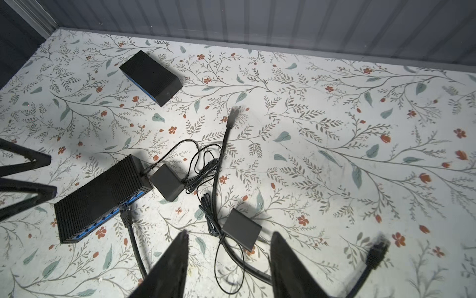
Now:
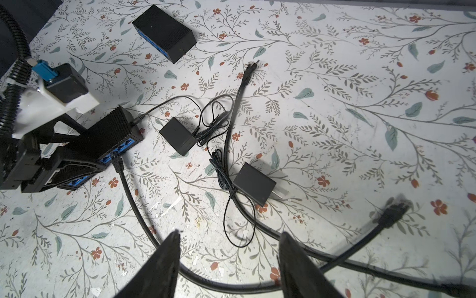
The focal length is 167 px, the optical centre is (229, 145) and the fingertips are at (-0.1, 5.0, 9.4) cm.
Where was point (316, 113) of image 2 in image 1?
[293, 155]
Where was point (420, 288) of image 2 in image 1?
out of view
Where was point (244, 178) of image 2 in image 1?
[233, 224]
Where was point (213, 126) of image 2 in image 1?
[204, 174]
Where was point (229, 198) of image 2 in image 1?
[219, 243]
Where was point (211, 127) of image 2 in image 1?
[202, 174]
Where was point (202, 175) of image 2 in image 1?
[192, 219]
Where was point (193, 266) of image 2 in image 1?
out of view
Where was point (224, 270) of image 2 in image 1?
out of view
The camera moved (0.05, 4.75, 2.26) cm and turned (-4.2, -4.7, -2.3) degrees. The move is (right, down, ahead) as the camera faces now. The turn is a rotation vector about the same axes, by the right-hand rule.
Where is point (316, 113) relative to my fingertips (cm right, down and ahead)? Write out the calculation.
Same point in image 1: (293, 155)
Lens distortion: small, but non-square pixels can throw off triangulation
Depth by eye ≈ 26.3 cm
Right of the camera ≈ 13.7 cm
Down from the camera ≈ -4.7 cm
From the fingertips = (right, down, depth) - fingertips = (13.7, -4.7, 26.3) - (-0.1, 5.0, 9.4) = (13.8, -9.7, 16.9) cm
If I closed now, would that point be between the fingertips? no
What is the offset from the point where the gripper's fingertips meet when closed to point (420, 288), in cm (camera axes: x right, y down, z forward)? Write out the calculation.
Same point in image 1: out of view, so can't triangulate
Depth by eye ≈ 17.8 cm
Right of the camera ≈ 20.3 cm
Down from the camera ≈ 14.2 cm
From the fingertips = (right, down, depth) - fingertips = (20.3, 14.2, 17.8) - (-0.1, 5.0, 9.4) = (20.4, 9.2, 8.4) cm
If I closed now, would that point be between the fingertips? no
